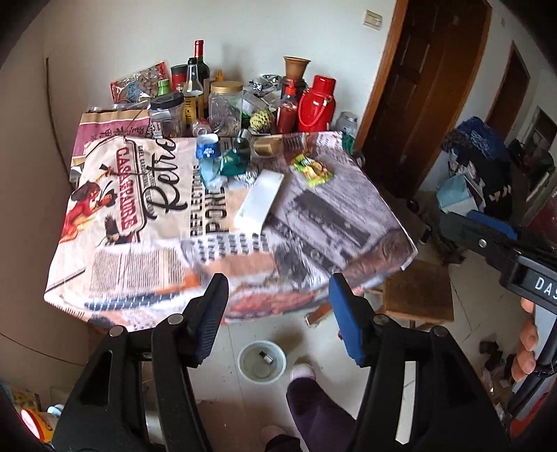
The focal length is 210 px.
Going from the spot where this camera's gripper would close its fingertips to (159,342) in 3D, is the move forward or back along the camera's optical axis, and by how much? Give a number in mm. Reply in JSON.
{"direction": "back", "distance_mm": 72}

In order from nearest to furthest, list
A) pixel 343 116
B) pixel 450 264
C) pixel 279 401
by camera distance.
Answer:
pixel 279 401
pixel 343 116
pixel 450 264

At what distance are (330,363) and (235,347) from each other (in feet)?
1.474

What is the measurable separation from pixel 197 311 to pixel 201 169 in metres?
0.339

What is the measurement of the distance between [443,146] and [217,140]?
1.559 metres

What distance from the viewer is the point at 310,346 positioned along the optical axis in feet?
2.877

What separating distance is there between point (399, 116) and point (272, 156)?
5.176 feet

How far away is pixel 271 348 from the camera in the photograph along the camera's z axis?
0.754 m

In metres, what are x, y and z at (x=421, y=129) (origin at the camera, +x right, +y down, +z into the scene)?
(1.128, -0.747, 1.296)

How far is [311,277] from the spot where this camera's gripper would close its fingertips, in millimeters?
203

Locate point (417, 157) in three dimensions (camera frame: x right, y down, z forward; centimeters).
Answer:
(114.0, -54.9, 142.8)

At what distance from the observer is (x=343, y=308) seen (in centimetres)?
8.5

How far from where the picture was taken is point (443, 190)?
1144 millimetres

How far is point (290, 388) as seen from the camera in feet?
2.167

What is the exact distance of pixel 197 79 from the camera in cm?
48.7

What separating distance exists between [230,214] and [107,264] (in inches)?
9.86

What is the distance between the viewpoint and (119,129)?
0.443m

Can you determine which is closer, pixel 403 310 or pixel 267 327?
pixel 403 310

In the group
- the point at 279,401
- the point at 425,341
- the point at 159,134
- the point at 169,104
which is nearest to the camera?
the point at 425,341

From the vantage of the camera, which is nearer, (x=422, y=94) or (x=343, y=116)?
(x=343, y=116)

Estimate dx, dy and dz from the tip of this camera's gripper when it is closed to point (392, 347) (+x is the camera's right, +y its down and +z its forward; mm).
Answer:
(38, 6, -75)

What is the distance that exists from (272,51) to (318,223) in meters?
0.709

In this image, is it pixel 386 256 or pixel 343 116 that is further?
pixel 343 116

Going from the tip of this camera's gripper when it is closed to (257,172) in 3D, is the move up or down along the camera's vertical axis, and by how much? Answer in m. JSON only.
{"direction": "up", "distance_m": 0.141}

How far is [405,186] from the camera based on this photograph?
5.395ft

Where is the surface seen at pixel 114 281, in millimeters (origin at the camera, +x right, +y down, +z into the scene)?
(-269, 94, 264)

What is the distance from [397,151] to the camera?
1607mm
